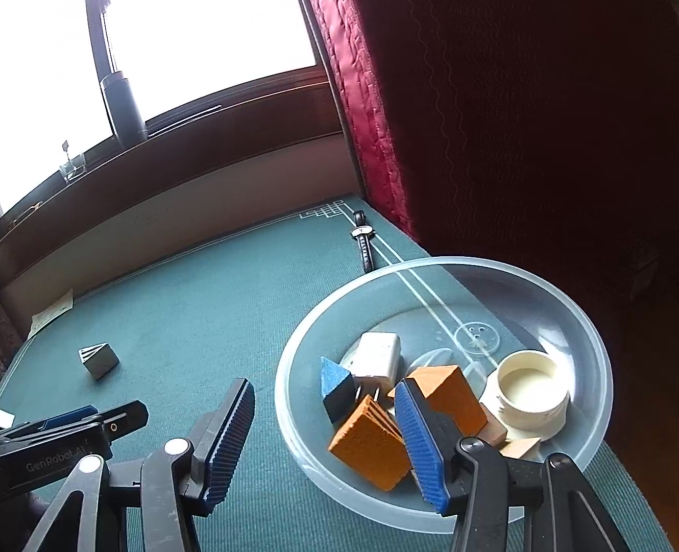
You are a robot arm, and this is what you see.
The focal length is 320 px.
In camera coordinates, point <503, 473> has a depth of 6 cm.
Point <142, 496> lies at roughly 5 cm from the camera.
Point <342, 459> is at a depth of 15 cm.
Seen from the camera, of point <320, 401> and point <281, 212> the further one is point <281, 212>.
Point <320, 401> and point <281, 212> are 47 cm apart.
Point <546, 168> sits 41 cm from the camera.
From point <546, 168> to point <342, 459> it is 50 cm.
